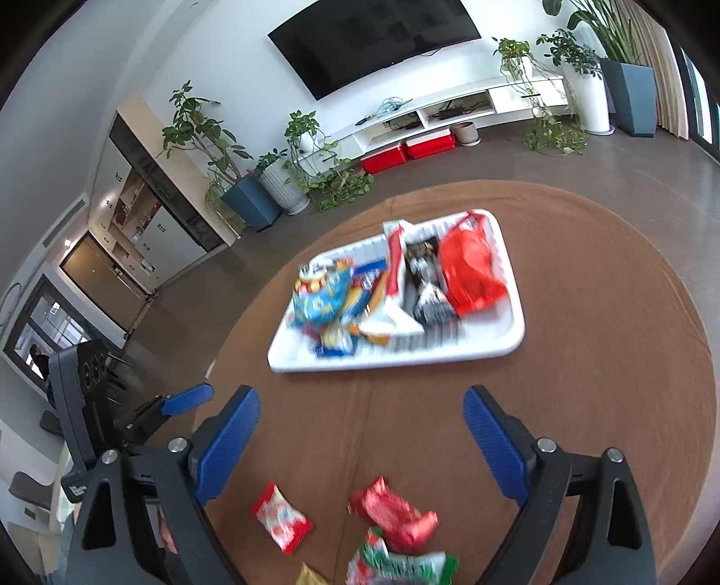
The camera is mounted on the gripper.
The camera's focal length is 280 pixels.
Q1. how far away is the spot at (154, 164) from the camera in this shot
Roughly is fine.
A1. about 2.1 m

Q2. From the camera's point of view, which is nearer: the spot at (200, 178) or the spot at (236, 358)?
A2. the spot at (236, 358)

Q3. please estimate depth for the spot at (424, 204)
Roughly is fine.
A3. about 0.4 m

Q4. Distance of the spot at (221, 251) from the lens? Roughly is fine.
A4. about 3.0 m

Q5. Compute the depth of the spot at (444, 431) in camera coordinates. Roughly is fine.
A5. about 0.2 m

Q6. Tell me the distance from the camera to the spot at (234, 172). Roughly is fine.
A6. about 2.2 m

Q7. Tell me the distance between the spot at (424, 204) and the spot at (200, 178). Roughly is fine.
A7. about 3.1 m

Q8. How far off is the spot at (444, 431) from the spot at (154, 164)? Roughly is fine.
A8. about 3.5 m

